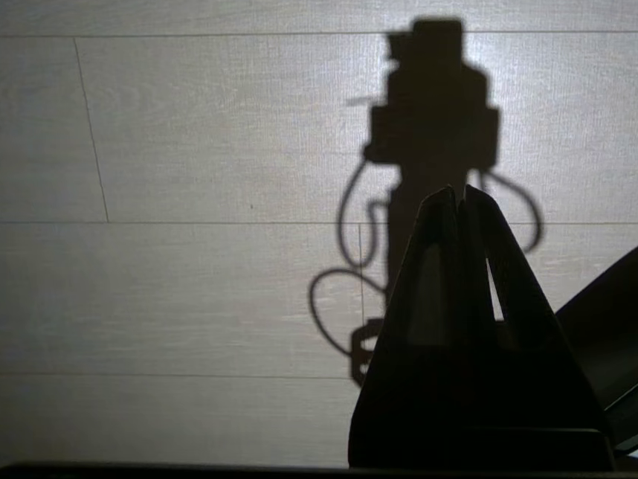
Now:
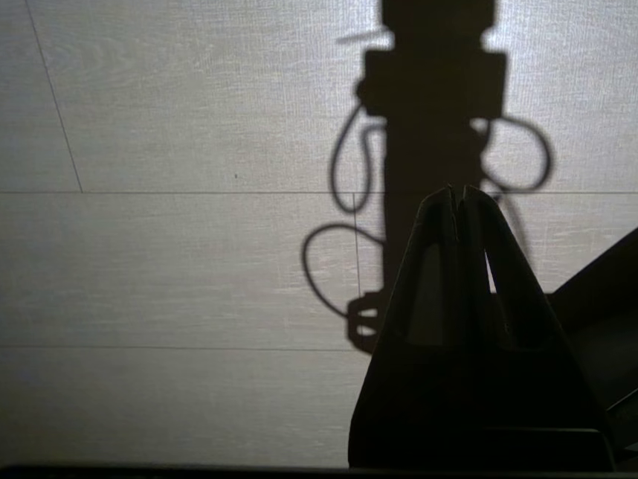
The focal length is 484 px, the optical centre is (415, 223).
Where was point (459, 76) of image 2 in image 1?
[456, 117]
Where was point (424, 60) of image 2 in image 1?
[425, 103]
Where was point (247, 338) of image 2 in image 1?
[254, 365]
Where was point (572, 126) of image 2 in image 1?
[559, 161]
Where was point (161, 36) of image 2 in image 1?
[192, 81]
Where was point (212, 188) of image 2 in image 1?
[228, 218]
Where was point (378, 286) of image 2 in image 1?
[381, 313]
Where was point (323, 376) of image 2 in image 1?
[326, 404]
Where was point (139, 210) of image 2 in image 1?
[159, 239]
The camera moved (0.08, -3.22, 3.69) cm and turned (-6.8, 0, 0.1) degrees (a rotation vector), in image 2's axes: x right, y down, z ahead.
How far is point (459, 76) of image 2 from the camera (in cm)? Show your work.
Match in image 1: (456, 117)
Lens distortion: small
Corrected for the turn = (456, 117) rotated by (6.8, 0, -0.1) degrees = (457, 55)
Parallax in y = 55 - 76 = -21 px
Pixels from centre = 55 - 223 = -168 px
Depth = (focal length * move down - pixels from centre * move ahead) / parallax = (484 * (-3.22) - (-168) * 3.69) / (-21) = (-1558.48 - (-619.92)) / (-21) = -938.56 / (-21) = 44.7 cm
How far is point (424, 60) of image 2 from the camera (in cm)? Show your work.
Match in image 1: (425, 103)
Lens distortion: small
Corrected for the turn = (425, 103) rotated by (6.8, 0, -0.1) degrees = (425, 40)
Parallax in y = 40 - 60 = -20 px
Pixels from centre = 40 - 223 = -183 px
Depth = (focal length * move down - pixels from centre * move ahead) / parallax = (484 * (-3.22) - (-183) * 3.69) / (-20) = (-1558.48 - (-675.27)) / (-20) = -883.21 / (-20) = 44.2 cm
